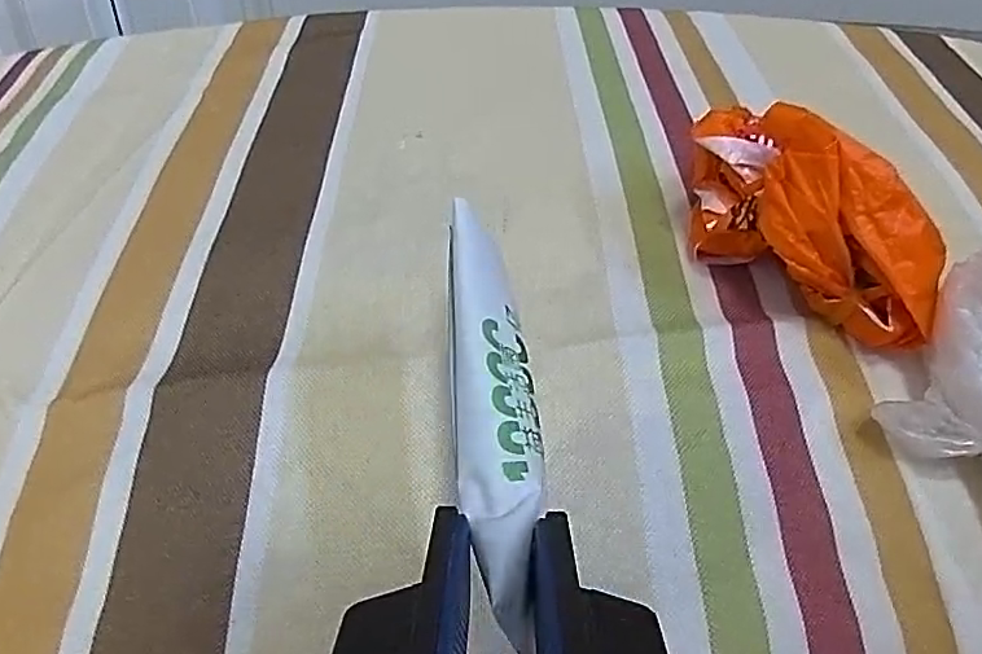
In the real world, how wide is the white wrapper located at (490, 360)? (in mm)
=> approximately 14 mm
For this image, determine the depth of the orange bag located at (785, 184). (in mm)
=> approximately 186 mm
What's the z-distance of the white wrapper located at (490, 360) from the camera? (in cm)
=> approximately 14.1 cm
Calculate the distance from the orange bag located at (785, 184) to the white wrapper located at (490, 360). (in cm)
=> approximately 9.4 cm
